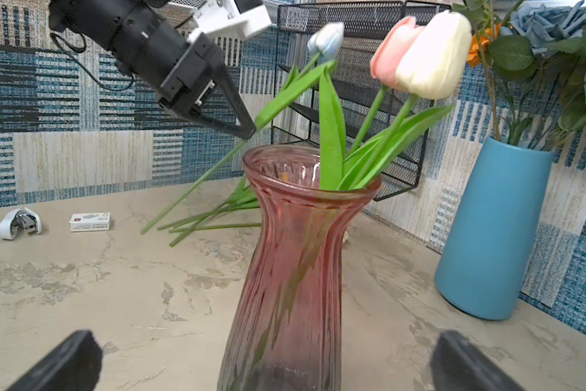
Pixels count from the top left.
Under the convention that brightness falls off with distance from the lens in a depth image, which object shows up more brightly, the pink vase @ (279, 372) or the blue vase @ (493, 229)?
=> the pink vase
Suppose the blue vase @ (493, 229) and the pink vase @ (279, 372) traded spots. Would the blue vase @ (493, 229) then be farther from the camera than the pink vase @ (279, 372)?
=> no
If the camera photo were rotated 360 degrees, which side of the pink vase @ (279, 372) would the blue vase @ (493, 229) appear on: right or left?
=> right
